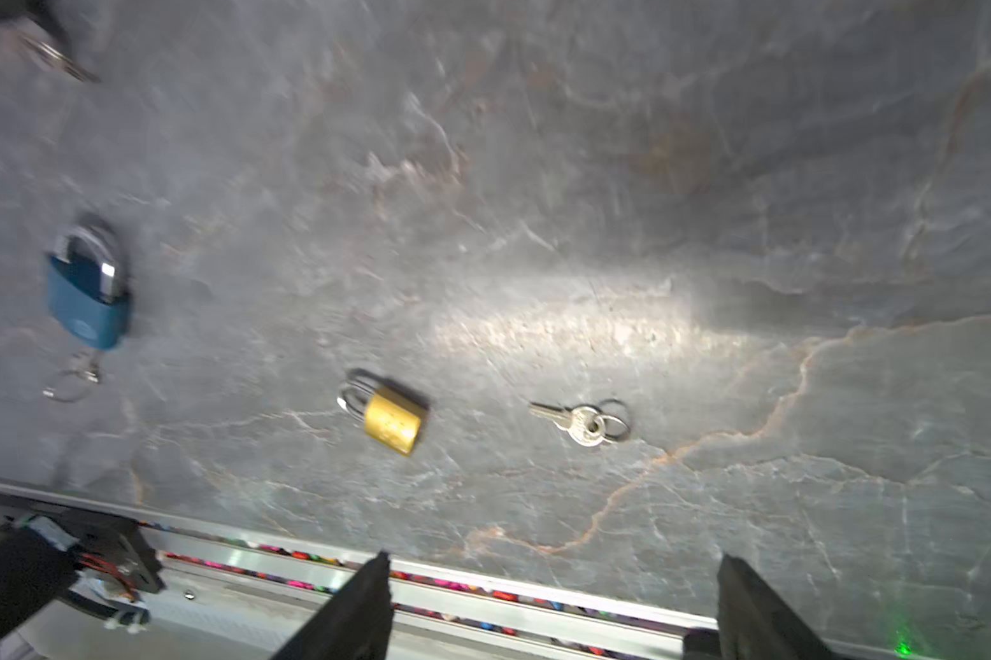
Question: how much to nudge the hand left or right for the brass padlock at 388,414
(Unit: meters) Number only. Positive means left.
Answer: 0.071

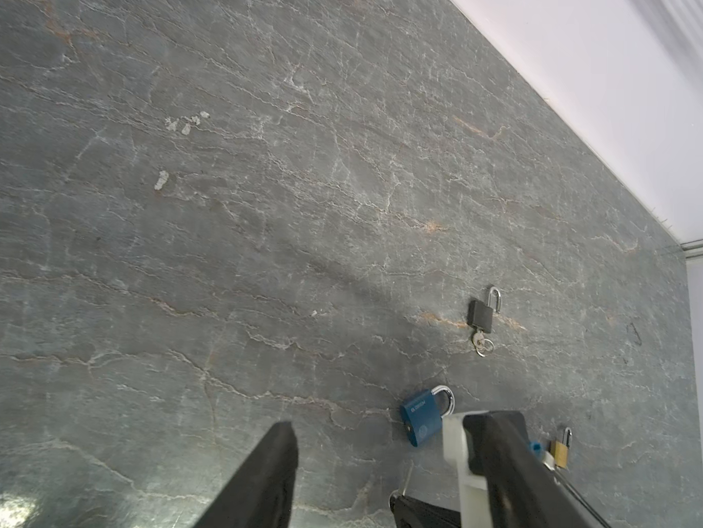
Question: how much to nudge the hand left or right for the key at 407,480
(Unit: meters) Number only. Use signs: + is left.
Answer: -0.024

